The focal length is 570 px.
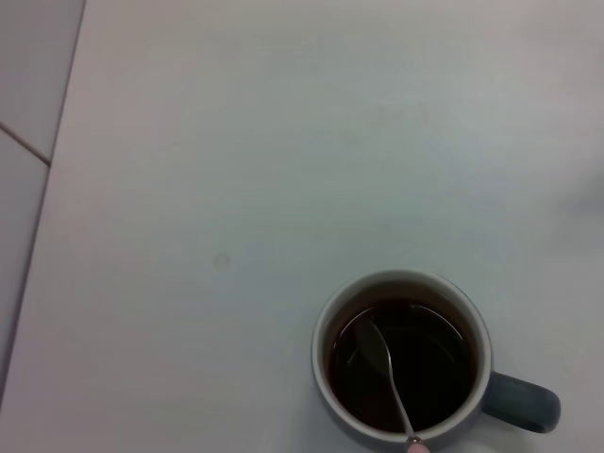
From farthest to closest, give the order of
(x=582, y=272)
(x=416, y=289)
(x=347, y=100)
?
(x=347, y=100) → (x=582, y=272) → (x=416, y=289)

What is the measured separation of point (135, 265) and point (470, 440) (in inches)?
9.42

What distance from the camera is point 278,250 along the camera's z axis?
0.382 metres

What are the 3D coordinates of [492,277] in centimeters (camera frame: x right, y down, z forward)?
(11.9, 3.0, 35.0)

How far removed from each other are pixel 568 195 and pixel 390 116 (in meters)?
0.125

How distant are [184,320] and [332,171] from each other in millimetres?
141

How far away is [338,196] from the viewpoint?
387mm

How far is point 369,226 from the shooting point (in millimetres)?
376

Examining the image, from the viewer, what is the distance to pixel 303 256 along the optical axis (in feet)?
1.238

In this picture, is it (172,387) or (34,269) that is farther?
(34,269)

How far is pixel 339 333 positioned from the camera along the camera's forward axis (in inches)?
12.53

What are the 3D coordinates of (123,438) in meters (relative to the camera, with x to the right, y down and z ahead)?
(-0.107, 0.130, 0.359)

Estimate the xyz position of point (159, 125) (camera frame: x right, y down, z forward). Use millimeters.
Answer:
(-102, -78, 434)

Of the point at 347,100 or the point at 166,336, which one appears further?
the point at 347,100

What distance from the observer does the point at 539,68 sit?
1.285 feet

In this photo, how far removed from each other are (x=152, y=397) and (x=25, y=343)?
101mm

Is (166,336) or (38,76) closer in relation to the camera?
(166,336)

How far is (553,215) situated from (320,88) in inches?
7.11

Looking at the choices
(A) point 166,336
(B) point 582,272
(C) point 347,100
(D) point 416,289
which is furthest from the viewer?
(C) point 347,100

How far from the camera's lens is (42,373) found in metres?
0.383

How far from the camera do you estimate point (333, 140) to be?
0.403 metres

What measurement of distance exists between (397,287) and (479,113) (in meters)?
0.164

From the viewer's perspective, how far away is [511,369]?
331 mm
